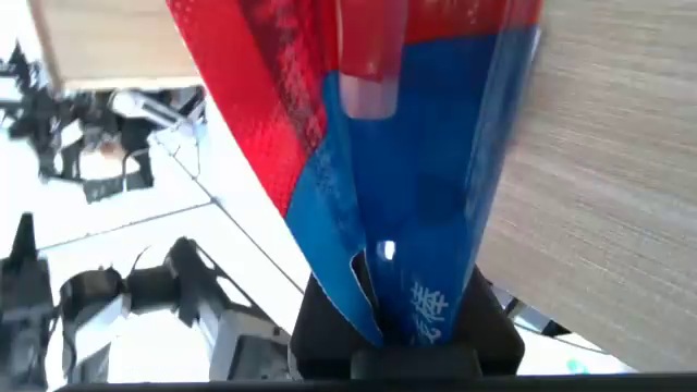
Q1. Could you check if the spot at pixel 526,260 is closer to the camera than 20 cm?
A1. Nope

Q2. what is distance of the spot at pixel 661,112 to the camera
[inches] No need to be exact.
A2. I'd say 8 in.

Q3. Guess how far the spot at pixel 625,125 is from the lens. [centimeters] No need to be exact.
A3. 22 cm, roughly.

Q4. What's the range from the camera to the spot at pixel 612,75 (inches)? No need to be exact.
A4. About 9 in from the camera.

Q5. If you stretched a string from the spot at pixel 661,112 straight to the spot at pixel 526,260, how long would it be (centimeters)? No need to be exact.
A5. 14 cm or so.

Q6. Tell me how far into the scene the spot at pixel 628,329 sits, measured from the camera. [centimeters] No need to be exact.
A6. Roughly 25 cm.

